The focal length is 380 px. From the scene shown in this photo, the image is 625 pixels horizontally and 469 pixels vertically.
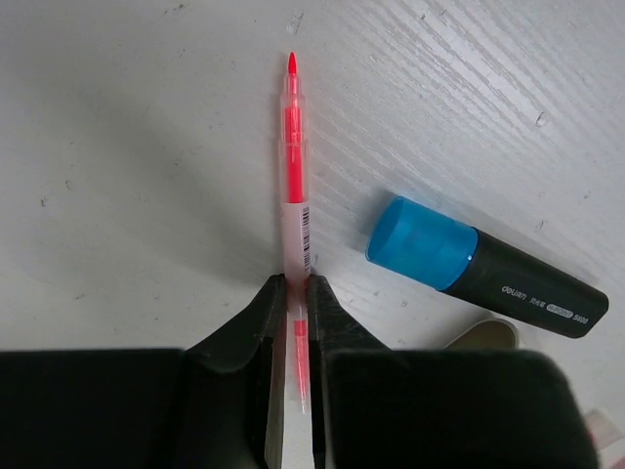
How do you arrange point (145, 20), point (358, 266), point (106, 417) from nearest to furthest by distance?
point (106, 417) → point (145, 20) → point (358, 266)

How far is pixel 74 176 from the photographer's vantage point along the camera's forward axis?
12.7 centimetres

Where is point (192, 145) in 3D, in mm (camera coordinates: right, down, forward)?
(-40, -31, 126)

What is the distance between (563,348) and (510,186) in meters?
0.09

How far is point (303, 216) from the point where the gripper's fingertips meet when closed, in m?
0.03

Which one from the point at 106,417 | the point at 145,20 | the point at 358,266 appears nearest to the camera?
the point at 106,417

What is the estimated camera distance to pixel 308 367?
0.134 ft

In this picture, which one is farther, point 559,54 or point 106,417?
point 559,54

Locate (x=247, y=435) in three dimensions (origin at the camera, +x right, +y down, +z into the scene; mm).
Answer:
(-11, 32, 62)

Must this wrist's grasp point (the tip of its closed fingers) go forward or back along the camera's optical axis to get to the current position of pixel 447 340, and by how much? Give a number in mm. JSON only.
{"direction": "forward", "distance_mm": 19}

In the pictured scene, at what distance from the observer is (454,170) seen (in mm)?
136

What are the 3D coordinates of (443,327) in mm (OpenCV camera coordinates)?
(56, 38, 166)

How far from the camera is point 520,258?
5.50 inches

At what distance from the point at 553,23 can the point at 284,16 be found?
84 mm

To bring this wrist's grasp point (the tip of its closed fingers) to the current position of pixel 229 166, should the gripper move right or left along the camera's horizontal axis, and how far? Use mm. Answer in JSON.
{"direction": "left", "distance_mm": 23}

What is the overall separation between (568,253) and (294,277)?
0.367 feet

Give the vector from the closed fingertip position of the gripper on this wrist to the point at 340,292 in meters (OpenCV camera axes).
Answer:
(0.016, 0.005, 0.005)

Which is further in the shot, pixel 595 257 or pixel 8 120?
pixel 595 257

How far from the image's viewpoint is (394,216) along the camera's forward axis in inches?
5.07

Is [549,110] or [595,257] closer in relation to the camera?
[549,110]

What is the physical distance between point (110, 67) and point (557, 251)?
6.86 inches

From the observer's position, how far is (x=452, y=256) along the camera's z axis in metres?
0.13

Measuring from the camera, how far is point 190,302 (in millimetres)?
151

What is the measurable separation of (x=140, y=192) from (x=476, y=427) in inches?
5.07

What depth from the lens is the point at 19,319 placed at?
14.9 cm

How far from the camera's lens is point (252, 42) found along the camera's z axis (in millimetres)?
115

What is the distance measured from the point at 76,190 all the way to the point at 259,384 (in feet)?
0.35
